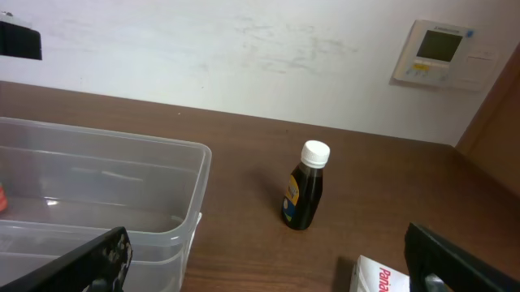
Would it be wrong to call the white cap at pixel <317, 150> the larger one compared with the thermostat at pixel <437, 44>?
yes

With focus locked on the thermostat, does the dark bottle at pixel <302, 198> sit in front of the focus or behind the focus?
in front of the focus

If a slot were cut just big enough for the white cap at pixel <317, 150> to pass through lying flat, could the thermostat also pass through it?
no

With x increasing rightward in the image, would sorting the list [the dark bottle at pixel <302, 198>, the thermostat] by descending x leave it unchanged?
no

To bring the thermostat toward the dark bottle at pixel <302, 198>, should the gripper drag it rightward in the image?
no

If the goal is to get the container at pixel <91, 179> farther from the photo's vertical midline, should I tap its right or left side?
right

